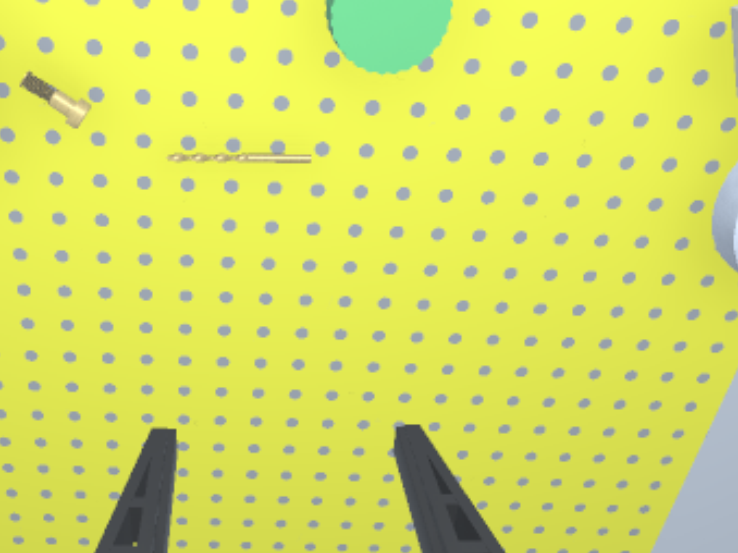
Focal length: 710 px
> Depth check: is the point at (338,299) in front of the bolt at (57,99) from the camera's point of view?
No
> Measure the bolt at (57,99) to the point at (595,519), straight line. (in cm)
39.4 cm
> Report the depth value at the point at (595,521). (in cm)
47.1 cm
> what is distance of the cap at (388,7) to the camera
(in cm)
27.6 cm
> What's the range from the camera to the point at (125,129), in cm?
29.7 cm
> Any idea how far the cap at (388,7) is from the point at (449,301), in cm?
15.3 cm
